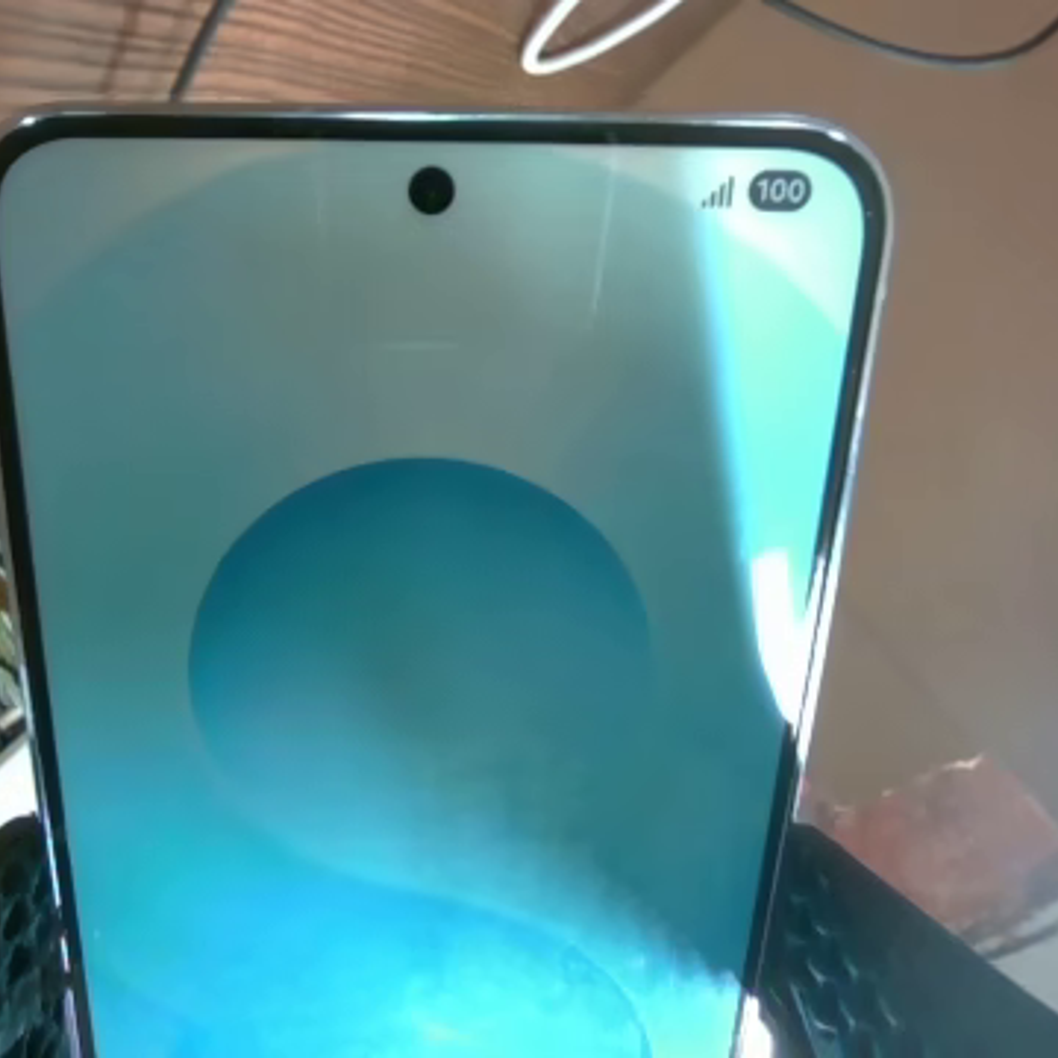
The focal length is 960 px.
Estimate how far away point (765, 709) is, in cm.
8.3
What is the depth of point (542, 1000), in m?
0.092
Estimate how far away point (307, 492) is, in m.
0.077
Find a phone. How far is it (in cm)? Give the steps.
Position in the image: (427, 362)
Endpoints: (16, 584), (833, 584)
Size in the image = 833 − 16 = 817 px
Real size ≈ 6.8 cm
Depth = focal length × real size ÷ size in the image = 960 × 6.8 ÷ 817 = 8.0 cm
